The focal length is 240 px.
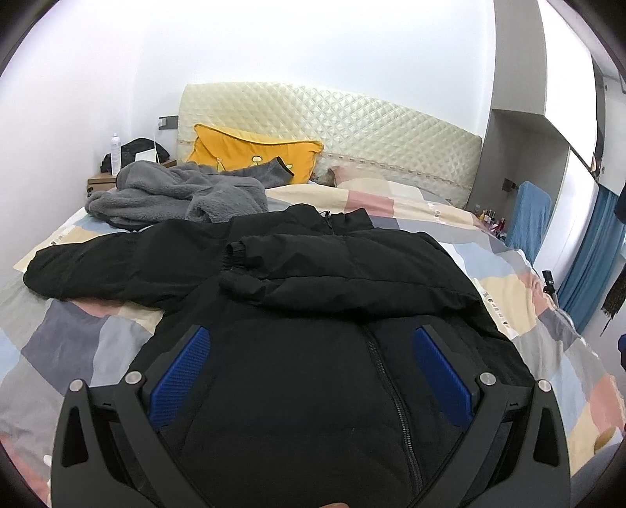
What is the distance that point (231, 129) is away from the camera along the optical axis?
1014mm

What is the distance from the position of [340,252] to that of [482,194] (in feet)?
4.660

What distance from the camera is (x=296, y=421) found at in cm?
16.1

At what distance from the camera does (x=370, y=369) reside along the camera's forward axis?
0.220 m

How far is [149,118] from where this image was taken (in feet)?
3.491

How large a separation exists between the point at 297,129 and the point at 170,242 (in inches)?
37.06

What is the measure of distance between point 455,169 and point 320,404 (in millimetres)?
1415

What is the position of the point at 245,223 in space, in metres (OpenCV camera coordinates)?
(-0.125, -0.068, 0.460)

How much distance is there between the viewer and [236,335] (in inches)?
10.26

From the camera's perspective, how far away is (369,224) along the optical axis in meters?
0.563

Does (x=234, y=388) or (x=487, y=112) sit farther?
(x=487, y=112)

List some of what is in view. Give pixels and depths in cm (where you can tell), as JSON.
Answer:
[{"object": "yellow pillow", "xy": [254, 156], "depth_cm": 99.1}, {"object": "quilted headboard", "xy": [352, 129], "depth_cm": 106.7}, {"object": "grey fleece garment", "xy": [176, 195], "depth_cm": 57.5}, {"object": "nightstand", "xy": [102, 182]}, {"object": "blue chair", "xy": [528, 219]}, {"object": "checked bedspread", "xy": [78, 336]}]

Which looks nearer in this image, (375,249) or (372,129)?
(375,249)

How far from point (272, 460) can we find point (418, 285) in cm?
28.9

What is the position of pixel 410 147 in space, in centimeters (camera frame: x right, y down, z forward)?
(52.7, -58.4, 109.0)

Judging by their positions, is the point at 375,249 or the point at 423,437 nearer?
the point at 423,437

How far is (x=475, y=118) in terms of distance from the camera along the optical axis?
1040 millimetres

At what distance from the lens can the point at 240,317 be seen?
0.287m
